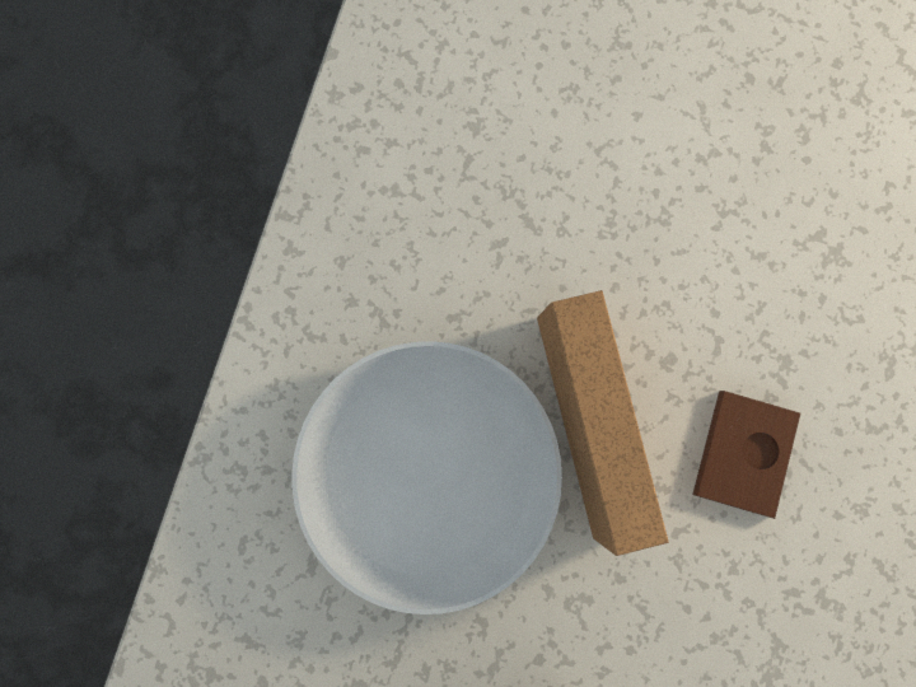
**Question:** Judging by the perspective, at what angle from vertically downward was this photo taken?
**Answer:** About 6 deg

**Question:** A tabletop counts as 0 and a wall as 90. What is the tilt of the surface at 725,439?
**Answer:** About 0 deg

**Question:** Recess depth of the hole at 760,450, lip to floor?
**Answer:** About 0.005 meters

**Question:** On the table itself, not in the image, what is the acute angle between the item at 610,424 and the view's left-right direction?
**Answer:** About 76 deg

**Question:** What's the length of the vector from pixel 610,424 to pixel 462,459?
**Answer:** About 0.095 meters

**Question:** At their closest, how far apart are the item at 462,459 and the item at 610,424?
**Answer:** About 0.010 meters

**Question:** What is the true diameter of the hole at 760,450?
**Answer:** About 0.021 meters

